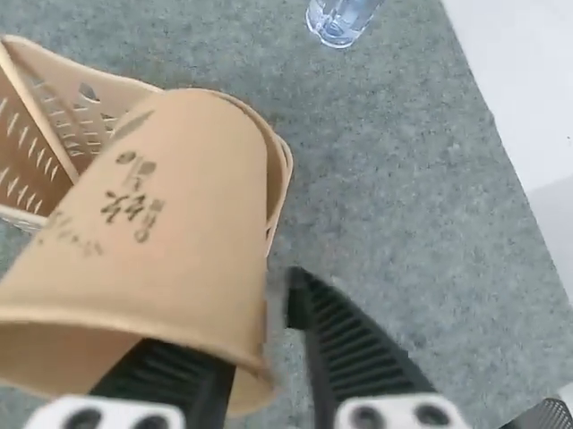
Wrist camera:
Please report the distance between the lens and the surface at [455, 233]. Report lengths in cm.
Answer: The depth is 41.5 cm.
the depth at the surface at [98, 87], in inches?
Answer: Its depth is about 8.0 in.
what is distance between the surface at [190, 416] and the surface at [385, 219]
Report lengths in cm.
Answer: approx 34.0 cm
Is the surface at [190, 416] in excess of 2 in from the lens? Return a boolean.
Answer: True
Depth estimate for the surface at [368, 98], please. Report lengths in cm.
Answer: Around 42.6 cm.
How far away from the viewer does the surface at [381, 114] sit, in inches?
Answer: That's 16.8 in.
